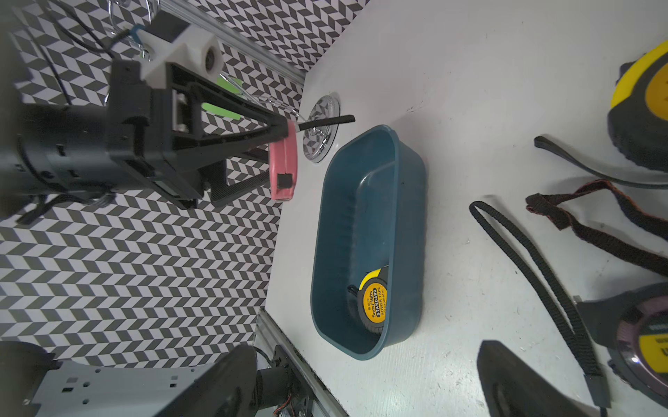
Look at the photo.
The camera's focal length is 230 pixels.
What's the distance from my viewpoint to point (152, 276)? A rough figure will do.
0.57m

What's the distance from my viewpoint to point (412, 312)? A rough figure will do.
0.23m

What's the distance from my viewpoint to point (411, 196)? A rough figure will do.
0.25m

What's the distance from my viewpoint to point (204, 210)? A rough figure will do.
0.62m

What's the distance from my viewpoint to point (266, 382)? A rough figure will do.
0.41m

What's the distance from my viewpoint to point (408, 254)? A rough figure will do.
0.24m

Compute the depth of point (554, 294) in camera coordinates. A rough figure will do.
0.17m

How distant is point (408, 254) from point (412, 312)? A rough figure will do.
0.05m

